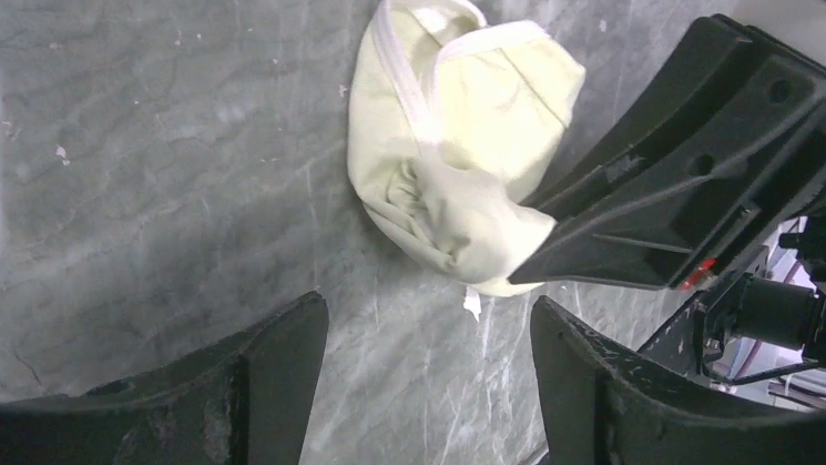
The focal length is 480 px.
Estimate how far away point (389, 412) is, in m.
0.192
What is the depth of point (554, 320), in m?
0.116
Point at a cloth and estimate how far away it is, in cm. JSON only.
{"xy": [465, 91], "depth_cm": 17.3}
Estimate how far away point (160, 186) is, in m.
0.122
